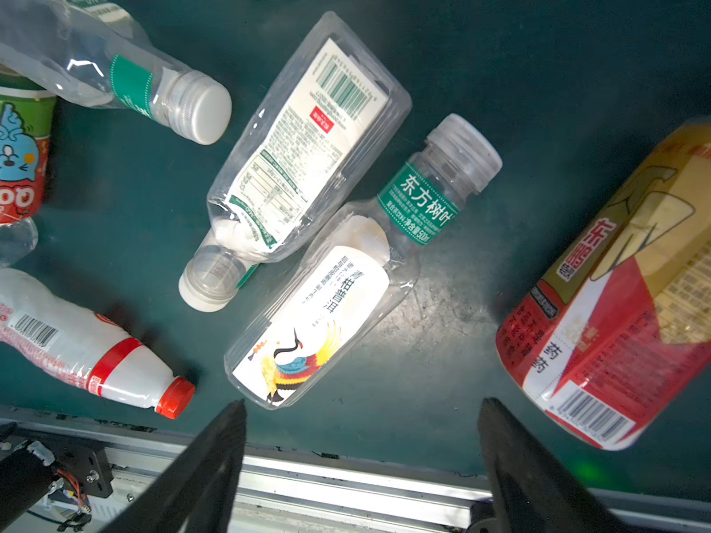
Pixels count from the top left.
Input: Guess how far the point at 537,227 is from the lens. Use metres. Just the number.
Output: 0.188
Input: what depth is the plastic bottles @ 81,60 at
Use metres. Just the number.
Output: 0.173
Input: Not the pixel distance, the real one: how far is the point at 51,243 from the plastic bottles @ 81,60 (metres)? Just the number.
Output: 0.211
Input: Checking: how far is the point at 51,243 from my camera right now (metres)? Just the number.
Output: 0.301
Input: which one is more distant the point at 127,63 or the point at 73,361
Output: point at 73,361
